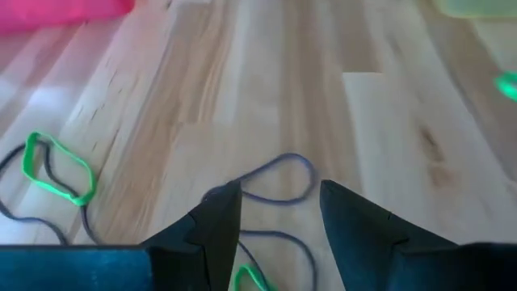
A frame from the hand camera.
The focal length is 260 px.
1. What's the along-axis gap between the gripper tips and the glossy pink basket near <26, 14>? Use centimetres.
around 19.3 cm
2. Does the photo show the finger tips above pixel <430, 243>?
yes
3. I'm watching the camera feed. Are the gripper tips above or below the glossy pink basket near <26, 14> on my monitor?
below
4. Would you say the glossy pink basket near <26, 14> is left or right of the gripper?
left
